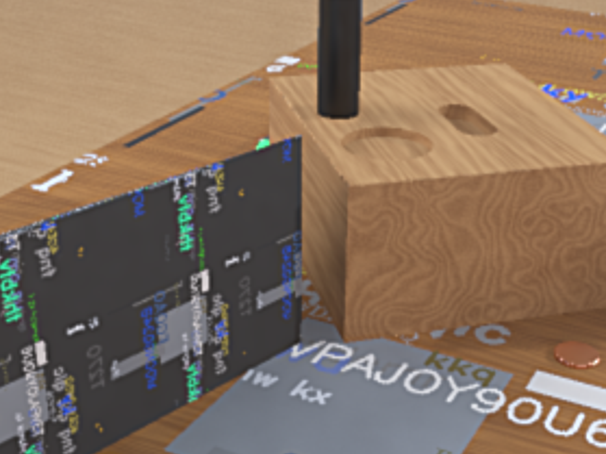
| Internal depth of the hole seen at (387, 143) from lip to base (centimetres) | 0.5 |
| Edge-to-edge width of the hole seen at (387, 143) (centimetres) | 3.9 |
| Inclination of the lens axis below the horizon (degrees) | 26 |
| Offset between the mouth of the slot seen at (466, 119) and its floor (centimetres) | 0.7 |
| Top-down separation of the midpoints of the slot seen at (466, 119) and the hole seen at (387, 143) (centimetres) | 4.9 |
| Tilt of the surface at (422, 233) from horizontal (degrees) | 90 |
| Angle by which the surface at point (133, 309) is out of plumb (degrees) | 0 |
